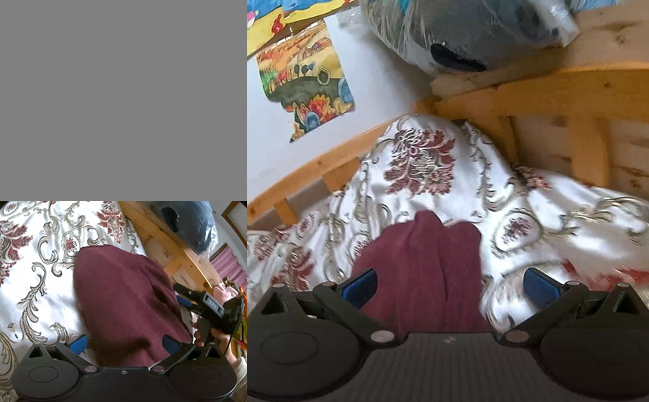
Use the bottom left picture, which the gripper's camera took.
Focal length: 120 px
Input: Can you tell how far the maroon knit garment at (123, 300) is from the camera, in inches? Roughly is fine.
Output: Around 8 in
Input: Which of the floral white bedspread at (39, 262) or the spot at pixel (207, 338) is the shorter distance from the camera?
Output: The floral white bedspread at (39, 262)
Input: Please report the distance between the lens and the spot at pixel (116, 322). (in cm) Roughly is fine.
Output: Around 17 cm
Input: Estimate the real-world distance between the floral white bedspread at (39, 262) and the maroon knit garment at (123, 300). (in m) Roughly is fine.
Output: Around 0.19 m
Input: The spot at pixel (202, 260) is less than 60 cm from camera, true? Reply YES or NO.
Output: YES
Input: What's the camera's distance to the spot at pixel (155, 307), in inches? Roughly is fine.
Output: Around 9 in
